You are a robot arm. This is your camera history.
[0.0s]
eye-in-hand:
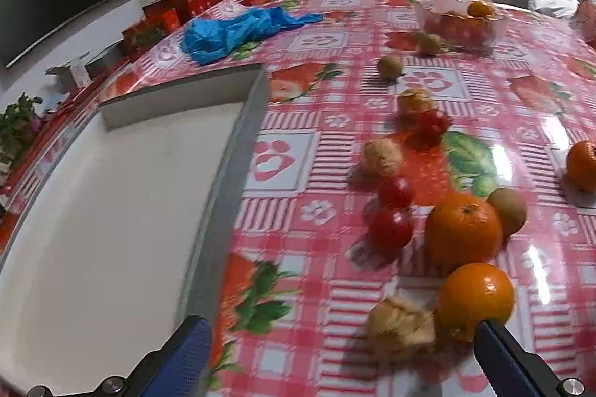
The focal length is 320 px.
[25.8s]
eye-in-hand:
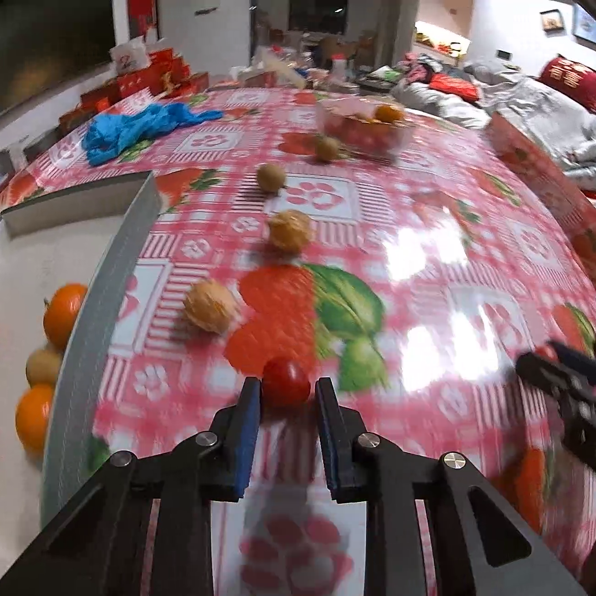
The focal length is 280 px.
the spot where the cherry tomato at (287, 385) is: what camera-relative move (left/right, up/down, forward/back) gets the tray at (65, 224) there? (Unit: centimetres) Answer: right by 21.0 cm, down by 11.4 cm, back by 8.0 cm
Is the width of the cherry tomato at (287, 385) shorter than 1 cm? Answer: no
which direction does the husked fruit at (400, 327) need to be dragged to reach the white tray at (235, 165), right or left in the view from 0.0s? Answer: left
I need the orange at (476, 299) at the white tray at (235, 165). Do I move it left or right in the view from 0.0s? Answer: left
